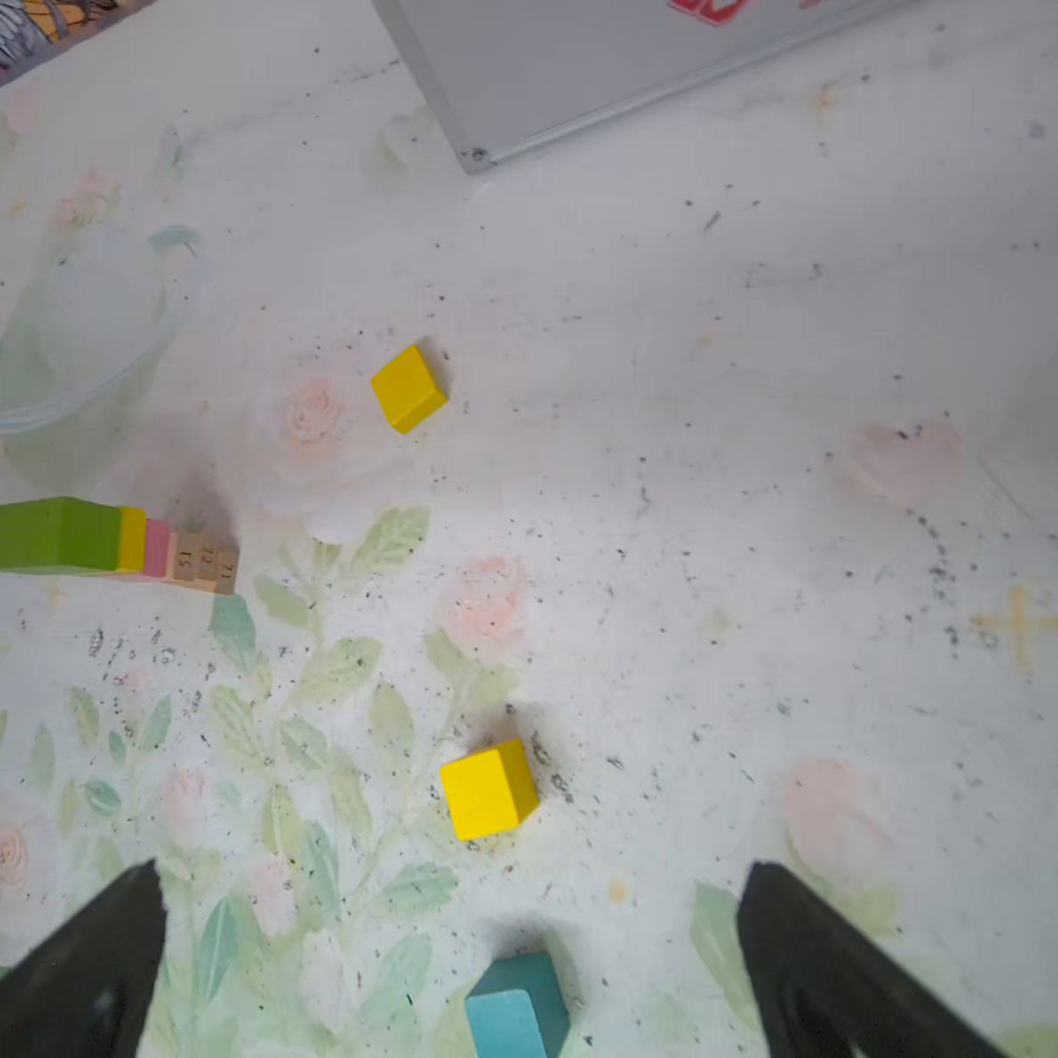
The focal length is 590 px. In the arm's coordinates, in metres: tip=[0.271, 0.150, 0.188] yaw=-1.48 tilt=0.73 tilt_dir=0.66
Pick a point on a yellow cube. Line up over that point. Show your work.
Yellow cube: at (489, 780)
Going straight down, the gripper lands at: (629, 735)
Error right in the image ≈ -0.052 m
Error up in the image ≈ -0.015 m
Image right, in the arm's axes = (cos(yaw), sin(yaw)) = (cos(-1.48), sin(-1.48)) = (0.091, -0.996)
Image up, in the arm's axes = (-sin(yaw), cos(yaw)) = (0.996, 0.091)
Move = error right × image right + error up × image up = -0.052 × (0.091, -0.996) + (-0.015) × (0.996, 0.091) = (-0.020, 0.050) m
New position = tip + move = (0.271, 0.150) + (-0.020, 0.050) = (0.251, 0.200) m
Distance to move = √((-0.020)² + 0.050²) = 0.054 m
Lined up to begin with (within 0.02 m)? 0.054 ≥ 0.02, so no
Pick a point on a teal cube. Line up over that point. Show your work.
Teal cube: at (518, 1016)
Going straight down, the gripper lands at: (629, 735)
Error right in the image ≈ -0.041 m
Error up in the image ≈ -0.098 m
Image right, in the arm's axes = (cos(yaw), sin(yaw)) = (cos(-1.48), sin(-1.48)) = (0.091, -0.996)
Image up, in the arm's axes = (-sin(yaw), cos(yaw)) = (0.996, 0.091)
Move = error right × image right + error up × image up = -0.041 × (0.091, -0.996) + (-0.098) × (0.996, 0.091) = (-0.101, 0.032) m
New position = tip + move = (0.271, 0.150) + (-0.101, 0.032) = (0.170, 0.182) m
Distance to move = √((-0.101)² + 0.032²) = 0.106 m
Lined up to begin with (within 0.02 m)? 0.106 ≥ 0.02, so no
